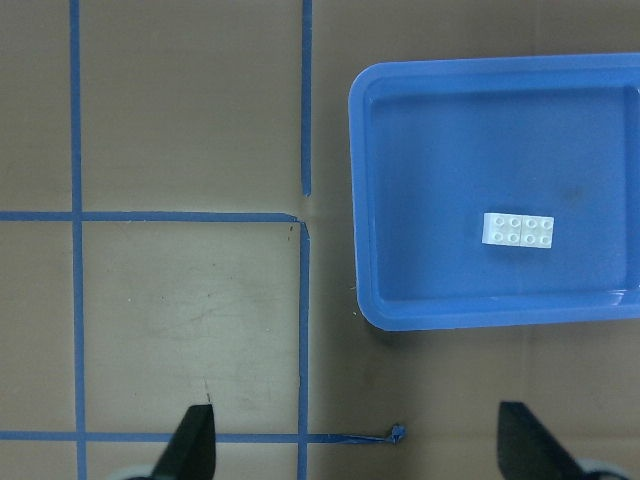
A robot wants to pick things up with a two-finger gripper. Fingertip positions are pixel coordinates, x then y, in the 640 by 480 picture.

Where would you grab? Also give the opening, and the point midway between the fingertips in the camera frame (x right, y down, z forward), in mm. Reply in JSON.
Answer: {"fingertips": [[511, 254], [516, 205]], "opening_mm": 53, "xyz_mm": [203, -12, 491]}

